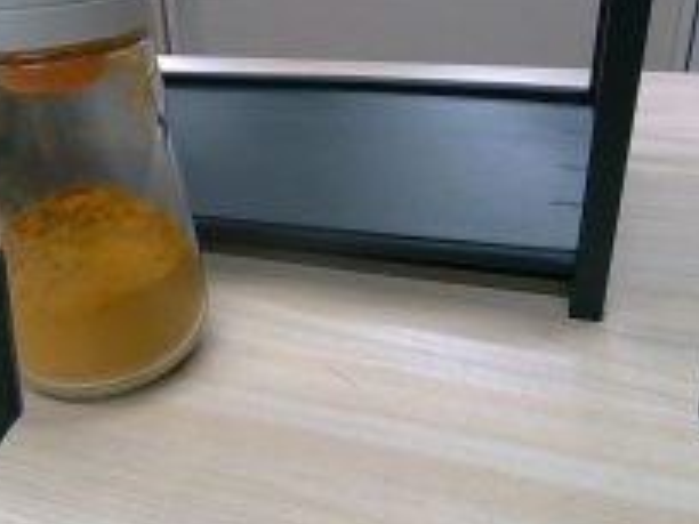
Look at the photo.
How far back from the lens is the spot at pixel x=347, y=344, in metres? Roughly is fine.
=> 0.29
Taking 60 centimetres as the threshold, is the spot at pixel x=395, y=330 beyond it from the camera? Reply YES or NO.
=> NO
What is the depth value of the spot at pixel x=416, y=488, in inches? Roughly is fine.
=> 9
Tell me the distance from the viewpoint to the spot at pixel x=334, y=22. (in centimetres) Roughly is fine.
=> 164
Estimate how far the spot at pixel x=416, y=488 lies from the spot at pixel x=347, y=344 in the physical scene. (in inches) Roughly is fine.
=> 3
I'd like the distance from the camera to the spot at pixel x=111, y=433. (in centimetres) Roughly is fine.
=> 25
